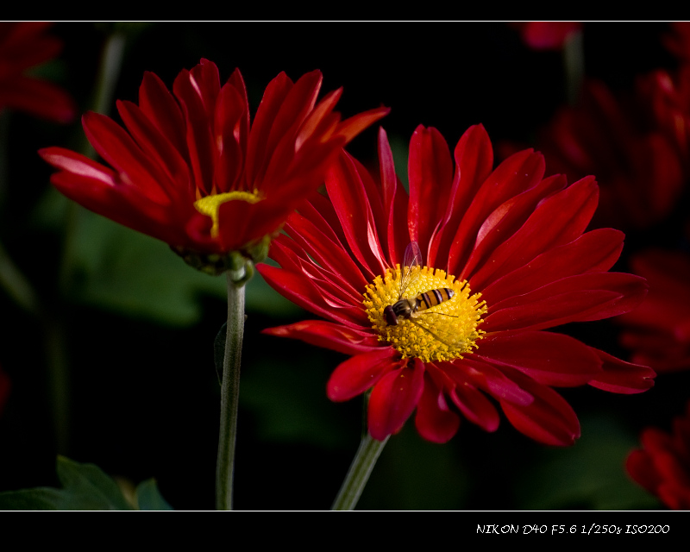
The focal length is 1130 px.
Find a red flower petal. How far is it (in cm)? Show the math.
Pixel: (568, 302)
Edge pixels: (484, 323), (646, 285)
Size in the image = √((646 - 484)² + (323 - 285)²) = 166 px
Actual size ≈ 2.2 cm
Depth = focal length × actual size / size in the image = 1130 × 2.2 / 166 = 15.0 cm
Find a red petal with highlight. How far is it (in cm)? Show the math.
Pixel: (542, 357)
Edge pixels: (479, 344), (601, 369)
Size in the image = √((601 - 479)² + (369 - 344)²) = 125 px
Actual size ≈ 1.6 cm
Depth = focal length × actual size / size in the image = 1130 × 1.6 / 125 = 14.5 cm
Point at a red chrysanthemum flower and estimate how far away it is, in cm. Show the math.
Pixel: (486, 285)
Edge pixels: (279, 236), (652, 371)
Size in the image = √((652 - 279)² + (371 - 236)²) = 397 px
Actual size ≈ 5.5 cm
Depth = focal length × actual size / size in the image = 1130 × 5.5 / 397 = 15.7 cm
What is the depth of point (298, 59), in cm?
24.6
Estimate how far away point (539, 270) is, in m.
0.157
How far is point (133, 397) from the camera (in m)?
0.233
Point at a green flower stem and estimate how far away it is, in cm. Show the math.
Pixel: (229, 388)
Edge pixels: (222, 509), (240, 269)
Size in the image = √((240 - 222)² + (509 - 269)²) = 241 px
Actual size ≈ 3.1 cm
Depth = focal length × actual size / size in the image = 1130 × 3.1 / 241 = 14.5 cm
